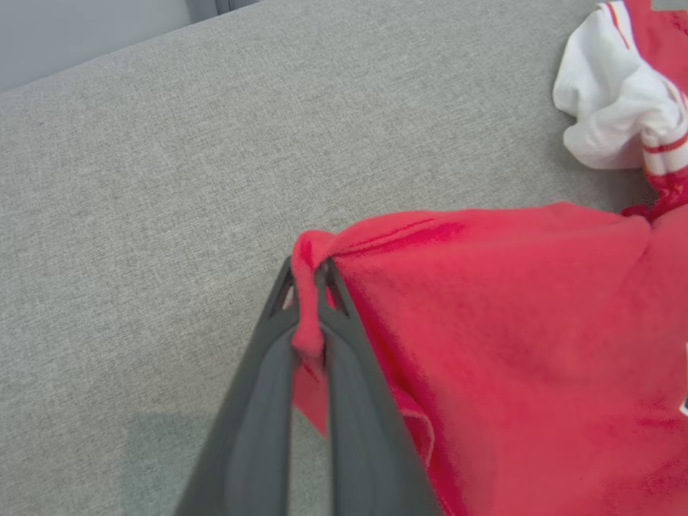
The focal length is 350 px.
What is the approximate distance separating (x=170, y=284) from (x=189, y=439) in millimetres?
70

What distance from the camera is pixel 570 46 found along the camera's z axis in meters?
0.229

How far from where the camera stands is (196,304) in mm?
160

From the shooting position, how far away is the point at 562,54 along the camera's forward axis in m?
0.234

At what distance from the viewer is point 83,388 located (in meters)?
0.144

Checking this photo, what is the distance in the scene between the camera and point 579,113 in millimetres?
215

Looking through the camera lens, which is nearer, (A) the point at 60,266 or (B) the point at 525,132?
(A) the point at 60,266

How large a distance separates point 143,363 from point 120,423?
0.089ft

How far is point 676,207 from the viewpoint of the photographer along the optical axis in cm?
19.0

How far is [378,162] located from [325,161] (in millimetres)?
29

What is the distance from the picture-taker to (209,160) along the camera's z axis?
0.590 ft

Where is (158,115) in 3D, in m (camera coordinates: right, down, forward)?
(-0.106, -0.082, 0.185)

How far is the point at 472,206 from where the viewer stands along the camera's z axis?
193 millimetres

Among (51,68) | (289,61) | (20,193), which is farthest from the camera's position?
(51,68)

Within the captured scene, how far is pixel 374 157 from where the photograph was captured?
0.193 m

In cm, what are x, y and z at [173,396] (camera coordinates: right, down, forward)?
(-7.6, 6.3, 14.9)

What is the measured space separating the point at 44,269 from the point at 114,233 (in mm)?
38

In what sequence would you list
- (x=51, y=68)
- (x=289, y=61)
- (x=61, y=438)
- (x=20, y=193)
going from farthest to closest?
(x=51, y=68) > (x=289, y=61) > (x=20, y=193) > (x=61, y=438)

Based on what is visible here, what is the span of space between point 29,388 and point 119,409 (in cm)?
4.4

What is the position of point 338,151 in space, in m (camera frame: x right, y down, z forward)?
(-0.003, -0.059, 0.191)

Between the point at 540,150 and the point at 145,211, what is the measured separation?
22.0 cm

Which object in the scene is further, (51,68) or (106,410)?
(51,68)
